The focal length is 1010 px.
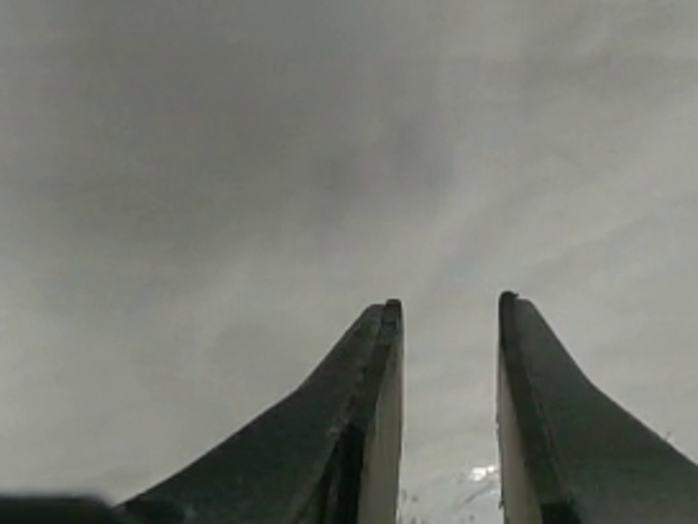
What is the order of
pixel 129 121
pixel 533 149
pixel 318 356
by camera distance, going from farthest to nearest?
pixel 318 356, pixel 533 149, pixel 129 121

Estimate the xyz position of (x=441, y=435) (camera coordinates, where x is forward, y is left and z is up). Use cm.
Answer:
(21.0, -1.9, -3.6)

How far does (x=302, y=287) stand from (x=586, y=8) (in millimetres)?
66

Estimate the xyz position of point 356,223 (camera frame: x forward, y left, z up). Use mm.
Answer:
(166, -2, 6)

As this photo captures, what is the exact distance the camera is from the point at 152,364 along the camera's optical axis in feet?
0.579

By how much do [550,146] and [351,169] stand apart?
34 millimetres

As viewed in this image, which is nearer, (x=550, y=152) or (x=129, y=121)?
(x=129, y=121)

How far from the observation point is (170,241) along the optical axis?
0.523 ft

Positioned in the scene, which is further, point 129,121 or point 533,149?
point 533,149

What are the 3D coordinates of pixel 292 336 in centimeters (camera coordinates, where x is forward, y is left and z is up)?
(18.0, 1.0, -1.3)

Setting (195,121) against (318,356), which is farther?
(318,356)

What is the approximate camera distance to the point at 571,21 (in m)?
0.148

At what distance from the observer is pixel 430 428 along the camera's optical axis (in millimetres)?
207

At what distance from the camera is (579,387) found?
0.346 feet

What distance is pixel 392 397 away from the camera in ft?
0.395

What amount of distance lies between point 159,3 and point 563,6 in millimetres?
59

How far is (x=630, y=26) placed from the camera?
0.151 metres

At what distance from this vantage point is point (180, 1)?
0.436 feet

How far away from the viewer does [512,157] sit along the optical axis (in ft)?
0.537

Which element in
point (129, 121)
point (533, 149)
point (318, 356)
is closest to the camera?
point (129, 121)

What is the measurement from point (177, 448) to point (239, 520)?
0.121 meters

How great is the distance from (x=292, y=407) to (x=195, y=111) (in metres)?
0.058

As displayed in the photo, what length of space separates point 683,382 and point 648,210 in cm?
5.7
